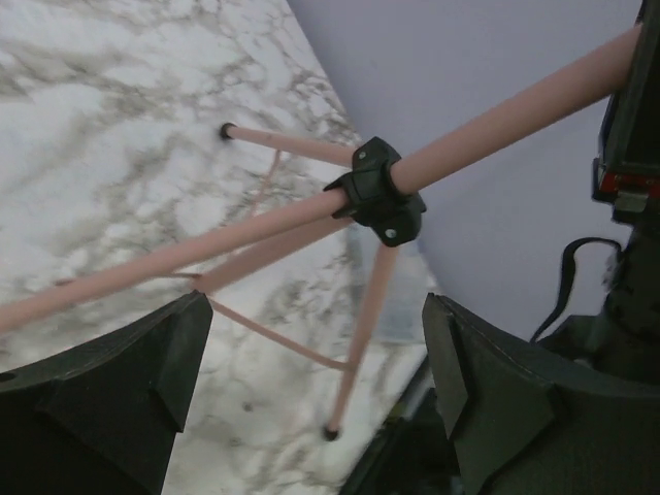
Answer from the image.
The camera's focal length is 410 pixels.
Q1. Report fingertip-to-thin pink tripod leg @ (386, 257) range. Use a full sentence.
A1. The distance separating the thin pink tripod leg @ (386, 257) from the fingertips is 11.9 cm.

